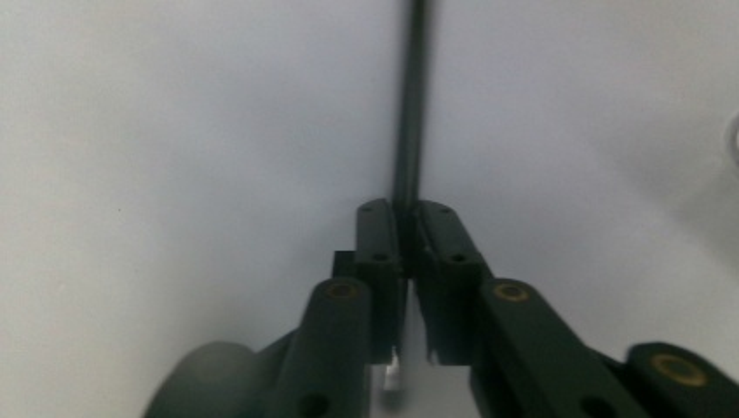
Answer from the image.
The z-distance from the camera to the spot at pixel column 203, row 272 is 0.11m.
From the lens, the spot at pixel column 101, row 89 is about 0.10m away.
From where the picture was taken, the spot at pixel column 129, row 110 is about 0.11m away.
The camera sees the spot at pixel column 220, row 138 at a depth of 0.11m.
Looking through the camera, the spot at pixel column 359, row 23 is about 0.10m away.
